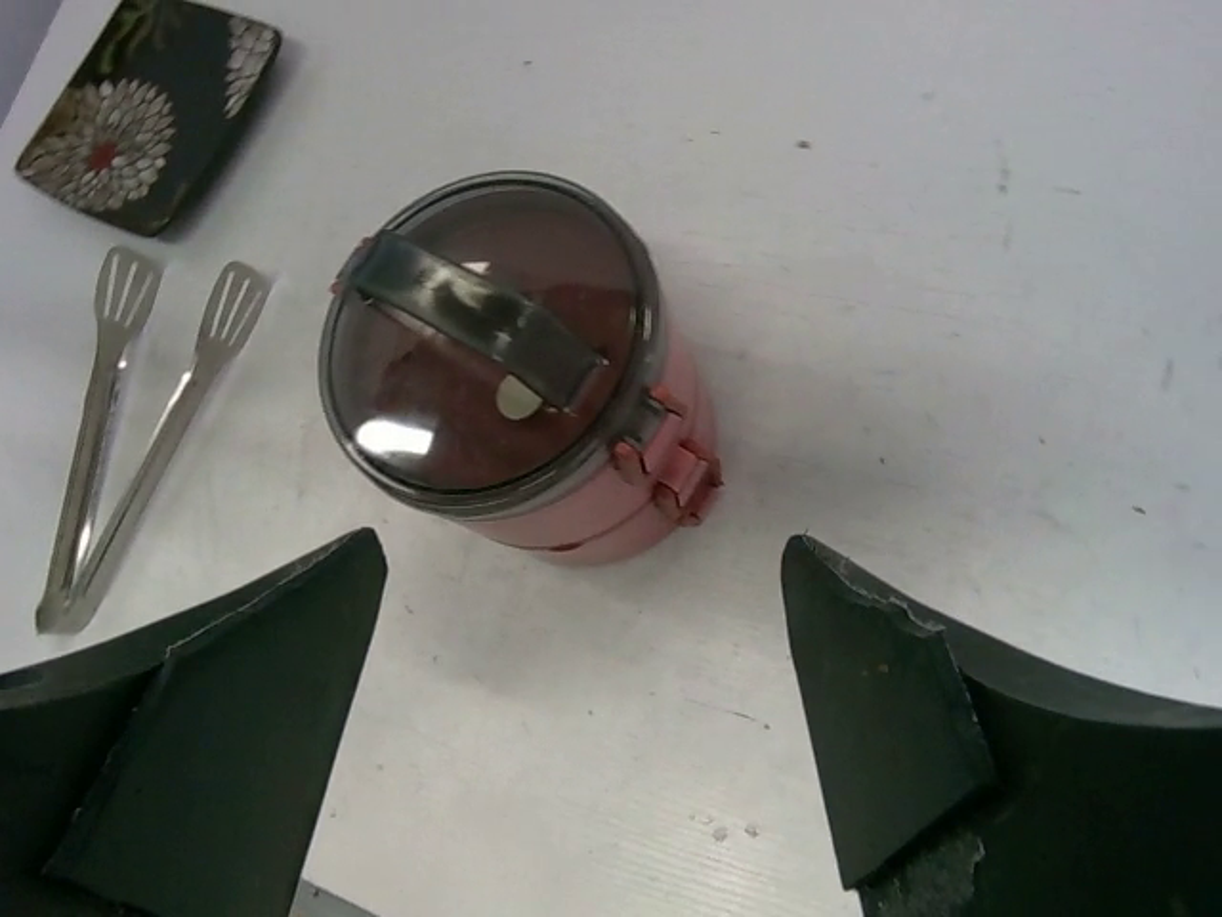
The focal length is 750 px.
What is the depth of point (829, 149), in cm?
43.8
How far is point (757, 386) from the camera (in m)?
0.412
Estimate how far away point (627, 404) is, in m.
0.270
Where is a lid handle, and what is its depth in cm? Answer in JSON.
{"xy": [396, 276], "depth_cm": 26.3}
